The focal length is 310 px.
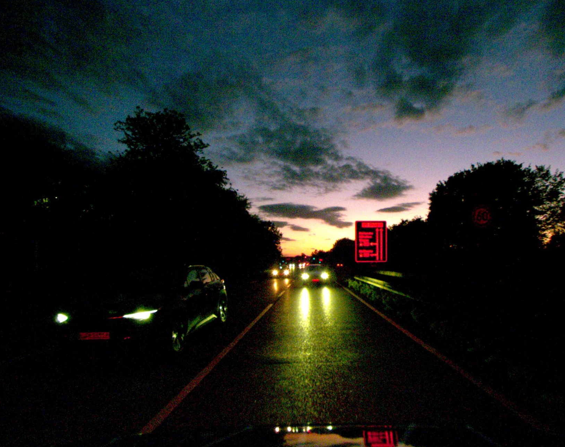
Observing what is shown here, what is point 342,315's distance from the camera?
31.2ft

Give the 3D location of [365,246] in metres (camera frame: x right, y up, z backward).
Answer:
(6.62, -1.80, -24.60)

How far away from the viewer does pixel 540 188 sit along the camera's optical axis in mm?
27718

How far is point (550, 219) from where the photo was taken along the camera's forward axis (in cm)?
2472

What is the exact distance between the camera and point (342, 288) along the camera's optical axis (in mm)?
19224

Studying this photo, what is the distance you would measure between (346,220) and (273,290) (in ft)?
30.7

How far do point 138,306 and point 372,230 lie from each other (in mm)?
21512

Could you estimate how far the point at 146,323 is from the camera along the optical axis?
491 cm

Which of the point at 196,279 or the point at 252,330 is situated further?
the point at 252,330

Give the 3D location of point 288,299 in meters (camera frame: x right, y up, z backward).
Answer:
(0.31, -3.54, -14.46)

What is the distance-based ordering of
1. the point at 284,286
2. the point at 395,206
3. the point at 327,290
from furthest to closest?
the point at 395,206, the point at 284,286, the point at 327,290

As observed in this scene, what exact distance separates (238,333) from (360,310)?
4.65 metres

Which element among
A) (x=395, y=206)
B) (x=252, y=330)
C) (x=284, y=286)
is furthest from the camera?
(x=395, y=206)

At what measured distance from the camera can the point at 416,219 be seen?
53.9 meters

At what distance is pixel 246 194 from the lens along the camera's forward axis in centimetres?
6276

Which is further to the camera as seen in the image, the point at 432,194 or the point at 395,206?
the point at 432,194

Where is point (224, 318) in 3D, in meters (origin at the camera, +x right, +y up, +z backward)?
(-1.57, -2.59, -8.47)

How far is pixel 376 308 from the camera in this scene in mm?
10620

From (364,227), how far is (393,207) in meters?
2.67

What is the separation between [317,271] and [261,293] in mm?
7088

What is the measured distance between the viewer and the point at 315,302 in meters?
12.9

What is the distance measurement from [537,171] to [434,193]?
11.3 meters

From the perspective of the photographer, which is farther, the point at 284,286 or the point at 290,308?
the point at 284,286
